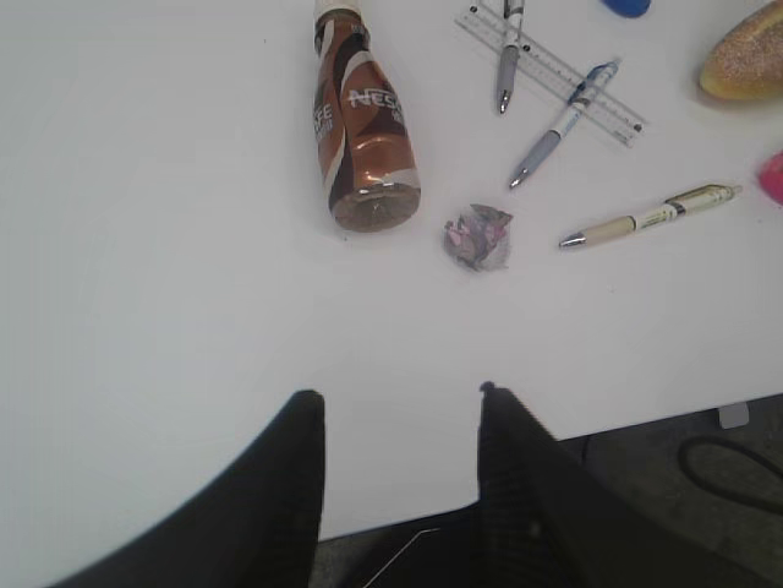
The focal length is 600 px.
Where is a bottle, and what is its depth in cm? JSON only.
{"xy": [365, 153], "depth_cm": 34.6}
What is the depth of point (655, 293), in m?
0.40
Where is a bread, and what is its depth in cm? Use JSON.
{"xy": [743, 67], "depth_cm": 42.8}
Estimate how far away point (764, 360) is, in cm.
39.7
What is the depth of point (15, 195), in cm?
37.1
